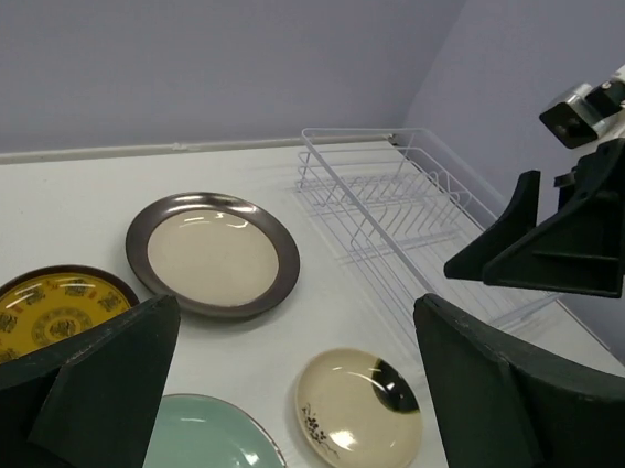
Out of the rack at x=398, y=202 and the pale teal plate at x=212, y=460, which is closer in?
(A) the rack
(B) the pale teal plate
B
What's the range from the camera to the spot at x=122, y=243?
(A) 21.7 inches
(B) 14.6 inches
A
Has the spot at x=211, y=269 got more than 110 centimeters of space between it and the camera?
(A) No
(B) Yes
A
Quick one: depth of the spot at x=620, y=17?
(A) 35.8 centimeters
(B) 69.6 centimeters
B
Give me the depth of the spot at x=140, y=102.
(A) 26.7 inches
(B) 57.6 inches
A
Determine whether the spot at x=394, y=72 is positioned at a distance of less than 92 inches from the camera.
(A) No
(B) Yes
B
